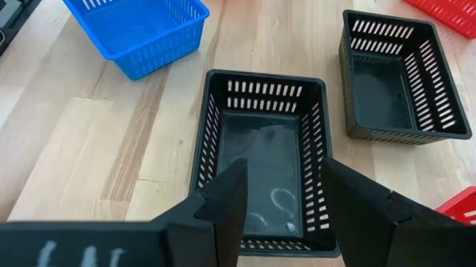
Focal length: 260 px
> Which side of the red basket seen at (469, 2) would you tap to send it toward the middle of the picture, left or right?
Right
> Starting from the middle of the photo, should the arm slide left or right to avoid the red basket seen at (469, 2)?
Left
